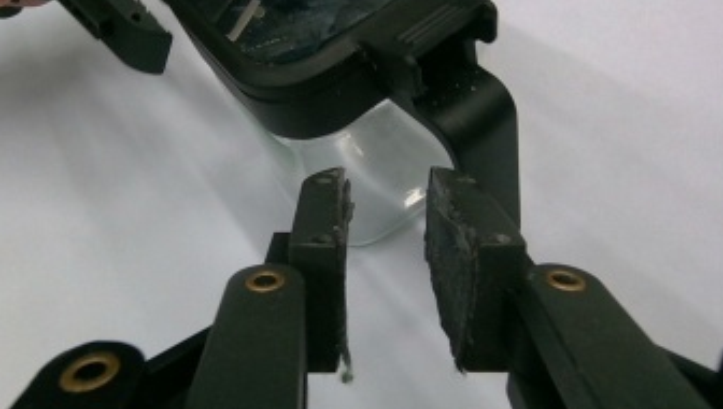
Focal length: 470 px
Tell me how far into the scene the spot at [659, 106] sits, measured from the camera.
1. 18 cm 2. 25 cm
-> 1. 18 cm
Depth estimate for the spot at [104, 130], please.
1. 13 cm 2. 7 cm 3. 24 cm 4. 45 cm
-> 3. 24 cm
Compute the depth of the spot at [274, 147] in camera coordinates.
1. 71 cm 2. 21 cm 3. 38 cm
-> 2. 21 cm
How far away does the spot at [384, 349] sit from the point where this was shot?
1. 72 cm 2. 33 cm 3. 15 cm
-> 3. 15 cm
